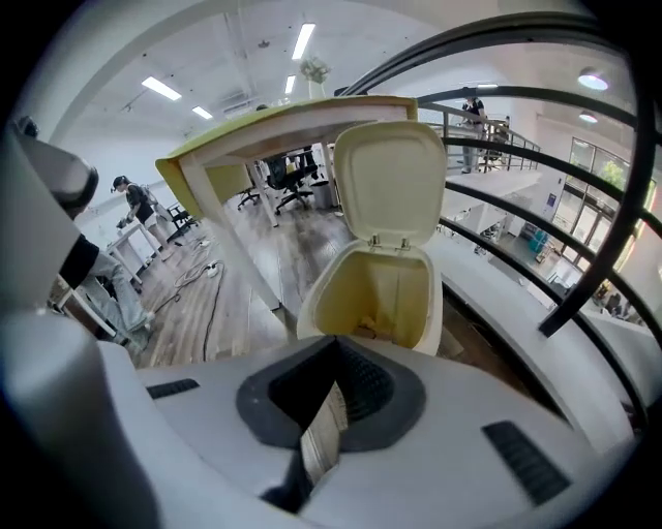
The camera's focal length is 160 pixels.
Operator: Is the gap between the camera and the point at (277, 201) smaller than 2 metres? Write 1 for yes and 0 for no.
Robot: 0
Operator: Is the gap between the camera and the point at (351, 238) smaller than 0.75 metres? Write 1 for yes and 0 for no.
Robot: 0
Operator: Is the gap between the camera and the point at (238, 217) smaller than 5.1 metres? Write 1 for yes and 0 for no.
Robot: 1
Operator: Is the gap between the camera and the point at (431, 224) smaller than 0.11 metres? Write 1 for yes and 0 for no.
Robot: 0
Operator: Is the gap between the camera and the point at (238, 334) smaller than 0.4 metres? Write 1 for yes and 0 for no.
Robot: 0
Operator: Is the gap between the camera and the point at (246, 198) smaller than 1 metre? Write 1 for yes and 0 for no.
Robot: 0
